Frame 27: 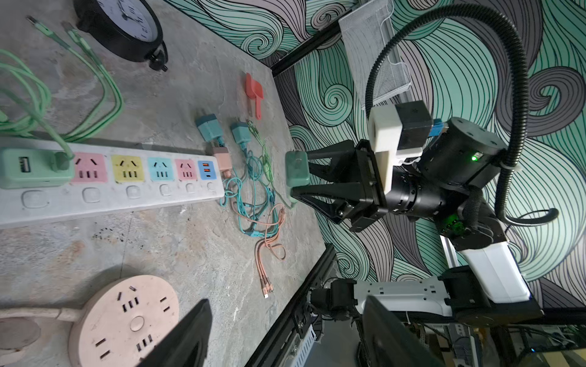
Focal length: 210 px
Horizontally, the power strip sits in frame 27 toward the left.
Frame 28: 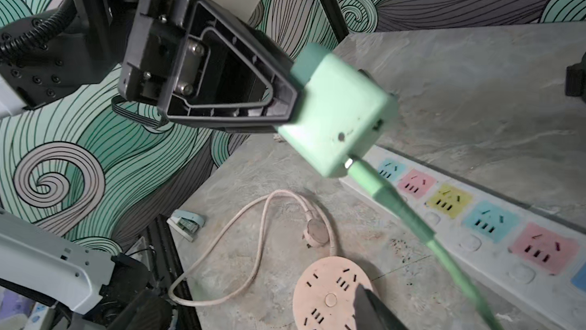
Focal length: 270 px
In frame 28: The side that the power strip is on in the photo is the right.
